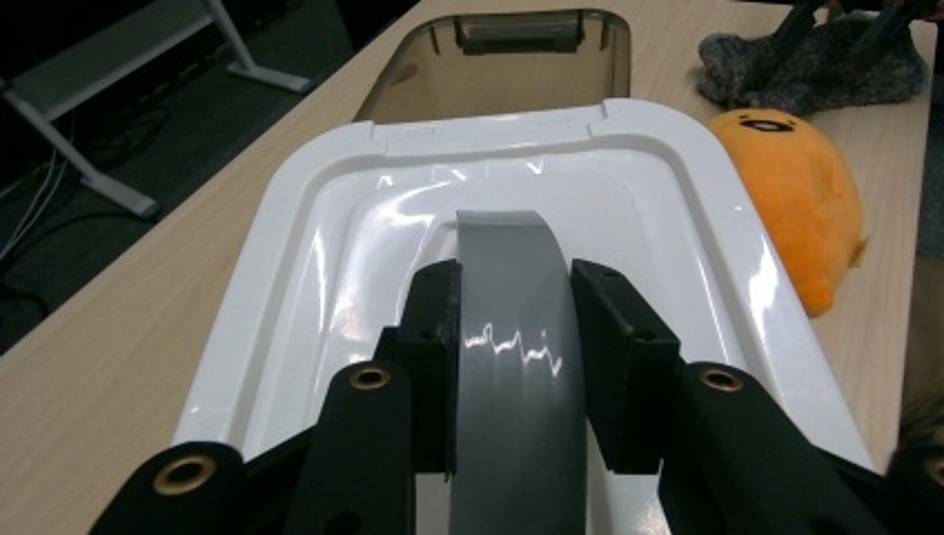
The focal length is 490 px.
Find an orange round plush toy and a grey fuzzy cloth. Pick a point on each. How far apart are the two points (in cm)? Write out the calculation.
Orange round plush toy: pixel (793, 183), depth: about 25.6 cm
Grey fuzzy cloth: pixel (815, 67), depth: about 41.6 cm
Gap in the image plane: about 18.0 cm
Depth gap = 41.6 - 25.6 = 16.0 cm
Total distance = sqrt(gap in the image plane^2 + depth gap^2) = sqrt(18.0^2 + 16.0^2) = 24.1 cm
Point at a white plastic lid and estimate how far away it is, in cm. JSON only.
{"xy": [337, 277], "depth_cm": 19.1}
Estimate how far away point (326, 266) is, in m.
0.193
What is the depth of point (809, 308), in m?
0.250
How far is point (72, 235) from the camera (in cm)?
161.1
